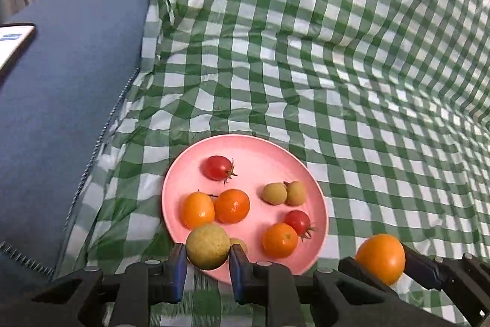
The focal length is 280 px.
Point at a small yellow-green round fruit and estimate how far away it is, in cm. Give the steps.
Position in the image: (209, 244)
Edge pixels: (202, 225), (214, 268)
Apparent span = √((214 − 202)² + (268 − 225)²) = 45 px
Real span ≈ 2.3 cm
Depth = focal length × real span / apparent span = 280 × 2.3 / 45 = 14.3 cm
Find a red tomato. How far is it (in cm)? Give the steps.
Position in the image: (217, 167)
Edge pixels: (203, 163), (235, 174)
Apparent span = √((235 − 203)² + (174 − 163)²) = 34 px
Real span ≈ 4.2 cm
Depth = focal length × real span / apparent span = 280 × 4.2 / 34 = 34.6 cm
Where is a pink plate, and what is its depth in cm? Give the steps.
Position in the image: (261, 162)
Edge pixels: (165, 176), (328, 219)
Apparent span = √((328 − 165)² + (219 − 176)²) = 169 px
Real span ≈ 20.4 cm
Depth = focal length × real span / apparent span = 280 × 20.4 / 169 = 33.8 cm
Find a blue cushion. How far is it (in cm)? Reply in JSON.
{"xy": [14, 178], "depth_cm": 17.8}
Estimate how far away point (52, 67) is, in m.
0.227
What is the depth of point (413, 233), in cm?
35.9
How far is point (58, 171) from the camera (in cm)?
23.2
